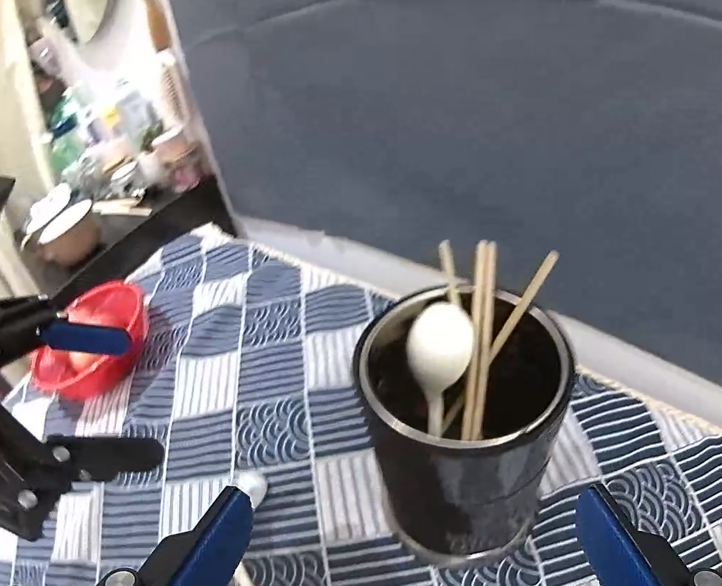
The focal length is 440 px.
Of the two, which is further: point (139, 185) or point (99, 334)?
point (139, 185)

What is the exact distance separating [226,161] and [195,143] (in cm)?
7.6

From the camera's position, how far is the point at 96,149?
830 millimetres

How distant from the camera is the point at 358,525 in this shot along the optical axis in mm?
295

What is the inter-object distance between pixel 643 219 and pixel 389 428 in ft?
0.874

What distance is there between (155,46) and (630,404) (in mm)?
790

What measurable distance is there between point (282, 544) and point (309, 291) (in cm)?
29.7

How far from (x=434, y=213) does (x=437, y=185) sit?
0.111ft

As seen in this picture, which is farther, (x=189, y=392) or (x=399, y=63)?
(x=189, y=392)

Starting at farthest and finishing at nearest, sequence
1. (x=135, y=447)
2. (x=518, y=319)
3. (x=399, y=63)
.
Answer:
(x=399, y=63) → (x=518, y=319) → (x=135, y=447)

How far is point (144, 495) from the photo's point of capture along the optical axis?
0.343 metres

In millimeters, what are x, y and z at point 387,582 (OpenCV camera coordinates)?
(15, 198, 258)

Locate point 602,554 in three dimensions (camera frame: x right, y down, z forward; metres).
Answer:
(0.058, 0.061, 0.080)

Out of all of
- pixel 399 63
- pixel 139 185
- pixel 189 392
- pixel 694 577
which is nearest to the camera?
pixel 694 577

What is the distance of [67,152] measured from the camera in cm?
90.3

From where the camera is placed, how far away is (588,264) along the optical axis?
0.355m

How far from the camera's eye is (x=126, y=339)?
0.807 ft

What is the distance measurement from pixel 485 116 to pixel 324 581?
1.268 feet

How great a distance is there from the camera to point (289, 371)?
1.407 ft

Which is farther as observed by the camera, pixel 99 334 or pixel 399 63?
pixel 399 63

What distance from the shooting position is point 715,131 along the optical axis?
0.213 metres

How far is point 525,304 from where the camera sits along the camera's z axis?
0.215 metres

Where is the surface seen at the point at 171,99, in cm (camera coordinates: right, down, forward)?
(-30.7, -32.3, 62.1)
